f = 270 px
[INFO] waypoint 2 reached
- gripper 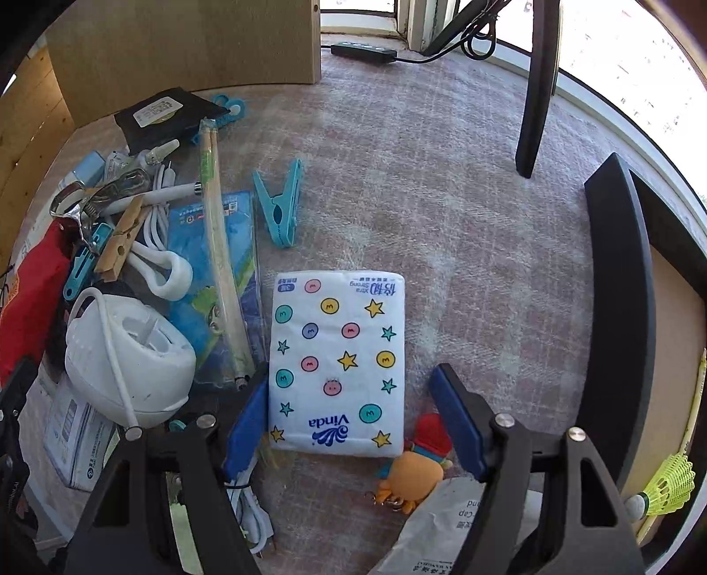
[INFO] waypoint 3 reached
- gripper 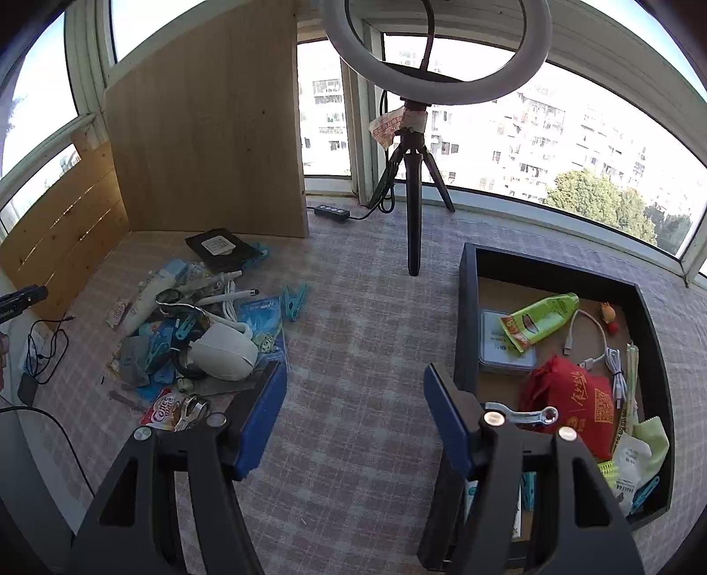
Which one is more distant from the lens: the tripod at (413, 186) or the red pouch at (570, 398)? The tripod is the more distant one.
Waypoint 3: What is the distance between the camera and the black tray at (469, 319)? 250 mm.
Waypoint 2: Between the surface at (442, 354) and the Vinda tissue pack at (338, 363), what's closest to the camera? The Vinda tissue pack at (338, 363).
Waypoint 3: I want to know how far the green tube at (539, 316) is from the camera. Looks like 262 mm.
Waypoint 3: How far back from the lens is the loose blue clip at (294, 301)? Depth: 329 mm.
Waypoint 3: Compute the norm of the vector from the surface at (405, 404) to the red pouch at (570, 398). 168 mm
